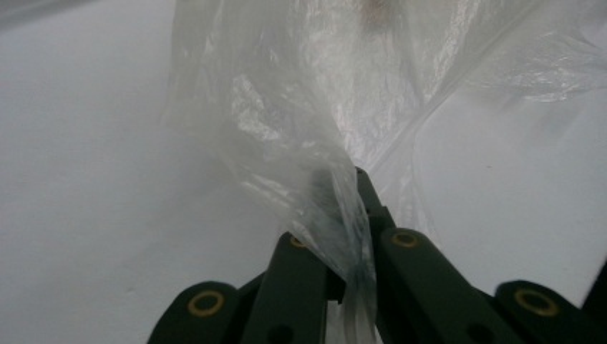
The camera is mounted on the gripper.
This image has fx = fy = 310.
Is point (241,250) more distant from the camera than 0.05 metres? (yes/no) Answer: yes
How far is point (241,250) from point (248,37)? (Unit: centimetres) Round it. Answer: Best guess: 9 centimetres.
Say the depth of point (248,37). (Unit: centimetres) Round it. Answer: That's 14 centimetres.
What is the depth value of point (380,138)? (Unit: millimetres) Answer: Estimated at 131 millimetres.
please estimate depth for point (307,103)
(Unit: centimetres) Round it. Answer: Maybe 12 centimetres.
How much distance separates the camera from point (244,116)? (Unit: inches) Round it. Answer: I'd estimate 5 inches.
